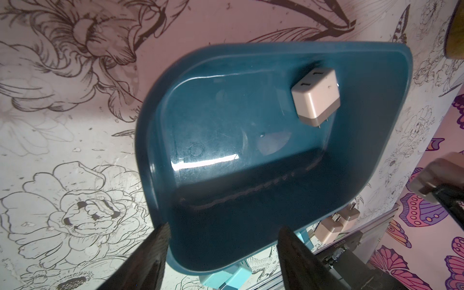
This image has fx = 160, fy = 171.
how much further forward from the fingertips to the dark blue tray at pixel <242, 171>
9.5 cm.

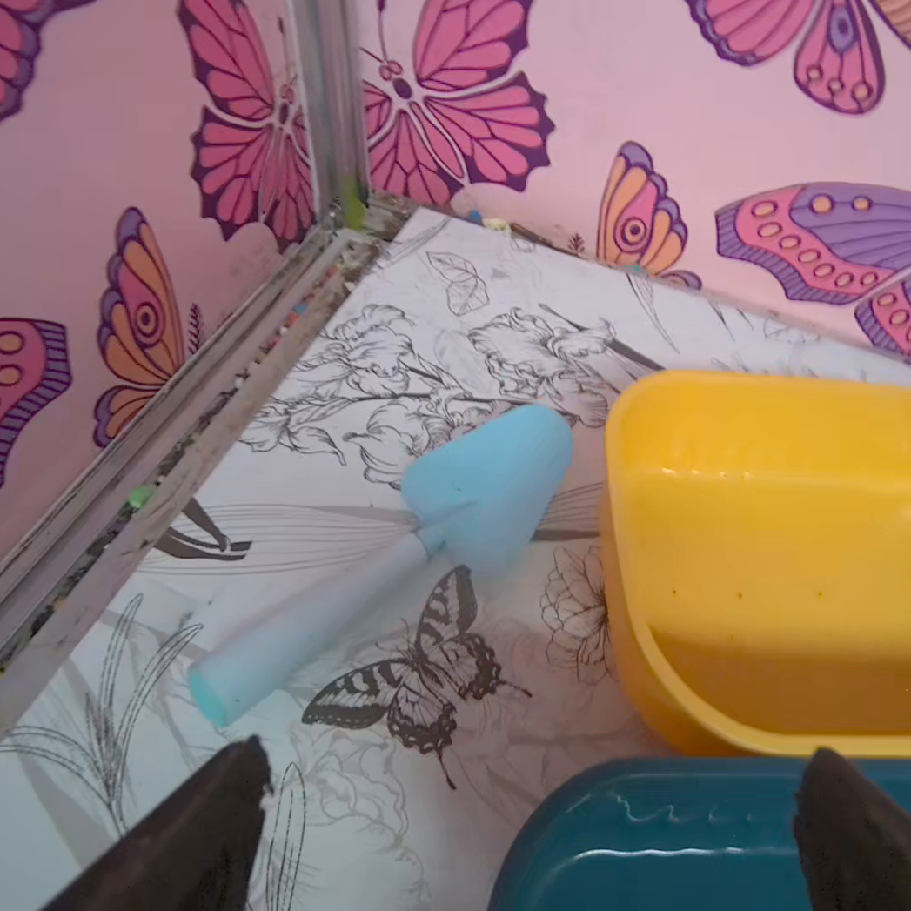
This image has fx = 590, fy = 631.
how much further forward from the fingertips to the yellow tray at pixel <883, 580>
17.8 cm.

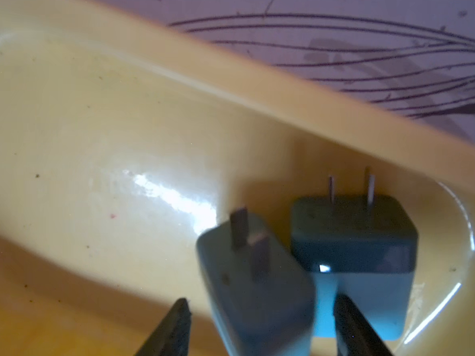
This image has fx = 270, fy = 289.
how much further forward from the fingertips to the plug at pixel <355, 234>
0.7 cm.

